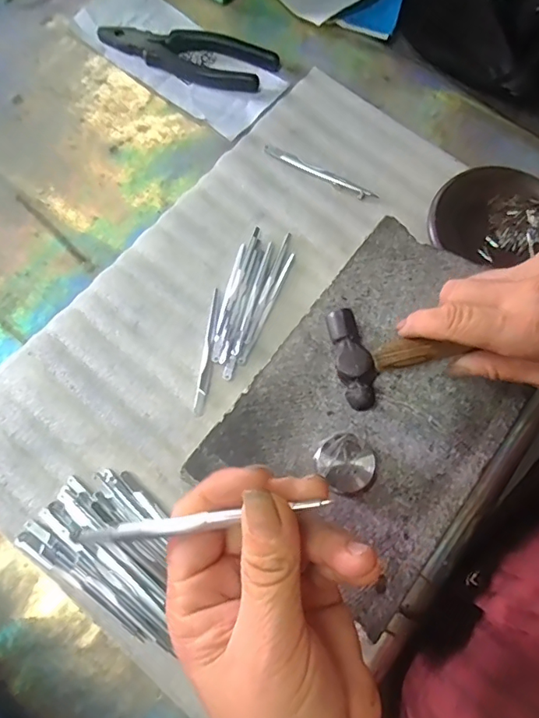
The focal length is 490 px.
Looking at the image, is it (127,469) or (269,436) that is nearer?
(269,436)

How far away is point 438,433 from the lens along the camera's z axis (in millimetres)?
309

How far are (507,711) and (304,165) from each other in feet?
1.302

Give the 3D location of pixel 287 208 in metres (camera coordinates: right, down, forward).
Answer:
(0.015, -0.130, 0.419)

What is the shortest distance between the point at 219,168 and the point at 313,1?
209 millimetres

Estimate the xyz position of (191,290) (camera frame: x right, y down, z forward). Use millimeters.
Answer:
(-63, -56, 391)

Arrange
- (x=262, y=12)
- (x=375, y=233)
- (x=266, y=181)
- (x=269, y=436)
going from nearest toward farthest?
(x=269, y=436), (x=375, y=233), (x=266, y=181), (x=262, y=12)

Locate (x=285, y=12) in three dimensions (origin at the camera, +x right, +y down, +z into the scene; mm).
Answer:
(16, -341, 477)

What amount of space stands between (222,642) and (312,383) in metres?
0.169

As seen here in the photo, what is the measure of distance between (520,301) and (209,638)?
0.220 meters

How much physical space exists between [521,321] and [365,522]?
14.5 cm

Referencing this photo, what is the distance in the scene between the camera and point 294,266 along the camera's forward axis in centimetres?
40.3

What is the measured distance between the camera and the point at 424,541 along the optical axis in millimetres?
292

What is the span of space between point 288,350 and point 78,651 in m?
0.245

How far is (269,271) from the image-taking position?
39.3cm

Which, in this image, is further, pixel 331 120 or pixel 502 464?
pixel 331 120

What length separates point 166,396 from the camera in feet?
1.201

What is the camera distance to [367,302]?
33.3cm

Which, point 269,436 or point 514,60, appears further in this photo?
point 514,60

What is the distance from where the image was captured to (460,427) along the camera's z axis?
0.310 meters

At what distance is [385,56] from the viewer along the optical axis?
468mm

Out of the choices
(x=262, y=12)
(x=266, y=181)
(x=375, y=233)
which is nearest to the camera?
(x=375, y=233)

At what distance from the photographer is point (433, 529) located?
11.56 inches
